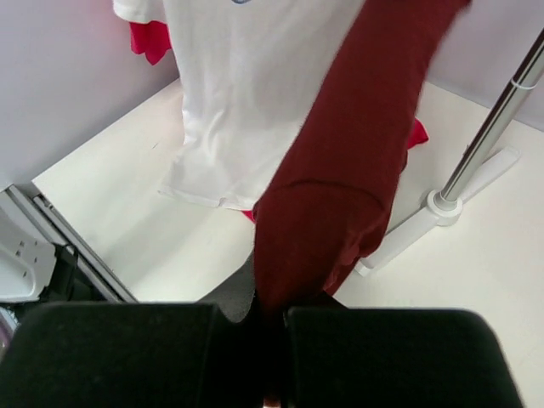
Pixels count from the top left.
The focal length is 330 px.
Question: What is the depth value of pixel (240, 93)?
Answer: 57.8 cm.

Question: What is the depth value of pixel (199, 195)?
Answer: 59.0 cm.

Question: What is the depth value of pixel (274, 88)?
Answer: 57.2 cm.

Question: What is the depth value of pixel (27, 163)?
Answer: 62.8 cm.

Question: What is the depth value of pixel (384, 256)?
Answer: 49.3 cm.

Question: What is the depth value of pixel (7, 307)?
Answer: 36.5 cm.

Question: Let me know the depth of pixel (393, 243).
Answer: 50.4 cm.

